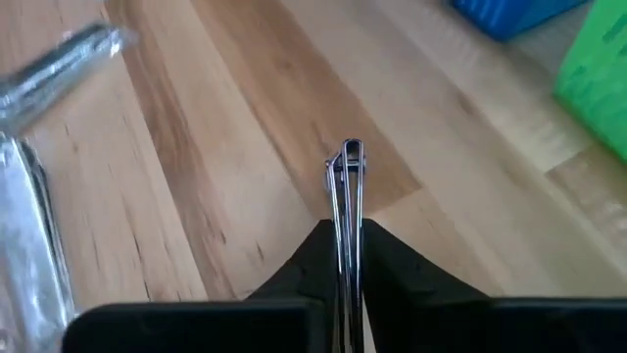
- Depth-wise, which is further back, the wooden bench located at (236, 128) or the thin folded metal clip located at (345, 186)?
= wooden bench
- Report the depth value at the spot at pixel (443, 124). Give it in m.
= 0.136
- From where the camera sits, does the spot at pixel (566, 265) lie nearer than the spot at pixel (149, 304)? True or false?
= false
